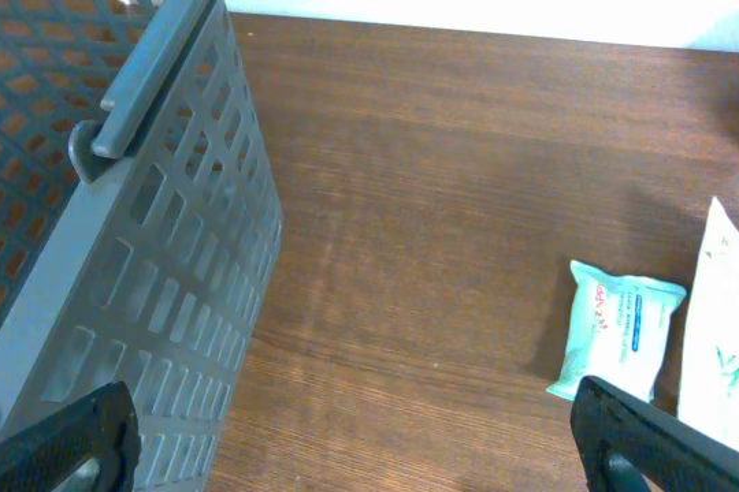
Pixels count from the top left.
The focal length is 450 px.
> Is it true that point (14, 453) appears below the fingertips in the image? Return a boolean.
True.
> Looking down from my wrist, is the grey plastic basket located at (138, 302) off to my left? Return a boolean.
true
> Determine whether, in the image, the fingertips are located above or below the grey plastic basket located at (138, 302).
In the image, the fingertips are below the grey plastic basket located at (138, 302).
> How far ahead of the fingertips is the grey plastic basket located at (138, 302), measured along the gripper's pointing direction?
96 millimeters or so.
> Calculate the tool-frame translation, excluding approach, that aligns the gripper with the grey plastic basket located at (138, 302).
Go 98 millimeters to the left and 37 millimeters down.
